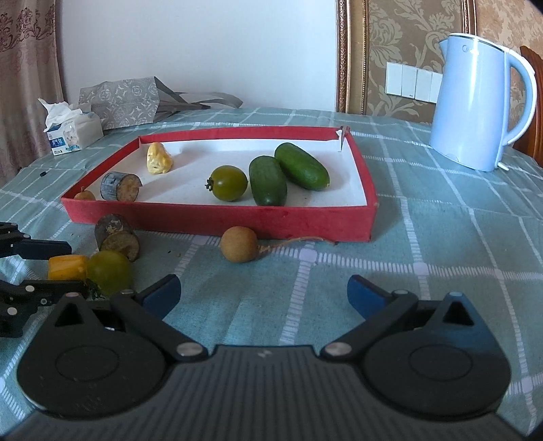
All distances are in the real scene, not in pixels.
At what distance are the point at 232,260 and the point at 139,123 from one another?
51.3cm

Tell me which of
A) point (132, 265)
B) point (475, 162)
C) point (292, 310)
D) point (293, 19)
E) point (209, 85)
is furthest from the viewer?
point (209, 85)

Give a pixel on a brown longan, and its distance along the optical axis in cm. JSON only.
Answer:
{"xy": [238, 248], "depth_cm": 17.4}

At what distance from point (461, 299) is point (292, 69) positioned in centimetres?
76.9

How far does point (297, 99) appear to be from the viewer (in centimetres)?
72.7

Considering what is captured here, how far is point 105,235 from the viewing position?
16.6cm

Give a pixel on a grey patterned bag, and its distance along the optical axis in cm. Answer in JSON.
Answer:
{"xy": [125, 99], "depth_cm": 52.2}

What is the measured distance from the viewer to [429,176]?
0.948 feet

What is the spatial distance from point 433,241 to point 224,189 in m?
0.199

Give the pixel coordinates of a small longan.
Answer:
[84,195]

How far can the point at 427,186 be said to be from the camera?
0.878 feet

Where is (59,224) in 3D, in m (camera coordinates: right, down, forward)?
(-0.248, 0.011, 0.234)

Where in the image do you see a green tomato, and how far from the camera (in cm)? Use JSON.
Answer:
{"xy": [227, 183], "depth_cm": 23.2}

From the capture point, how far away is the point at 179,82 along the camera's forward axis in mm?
775

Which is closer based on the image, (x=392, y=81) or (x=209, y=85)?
(x=392, y=81)

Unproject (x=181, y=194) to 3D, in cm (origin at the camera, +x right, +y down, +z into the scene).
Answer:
(-8.8, -2.2, 26.3)

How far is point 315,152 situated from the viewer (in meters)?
0.331

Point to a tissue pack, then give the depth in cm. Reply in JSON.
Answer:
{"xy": [72, 134], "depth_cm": 44.2}

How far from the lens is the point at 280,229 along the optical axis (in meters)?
0.190

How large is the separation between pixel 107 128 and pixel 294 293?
0.637 meters

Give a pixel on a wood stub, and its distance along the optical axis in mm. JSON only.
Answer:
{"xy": [119, 186], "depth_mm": 232}

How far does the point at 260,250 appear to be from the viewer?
0.626ft

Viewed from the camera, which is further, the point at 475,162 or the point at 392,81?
the point at 392,81
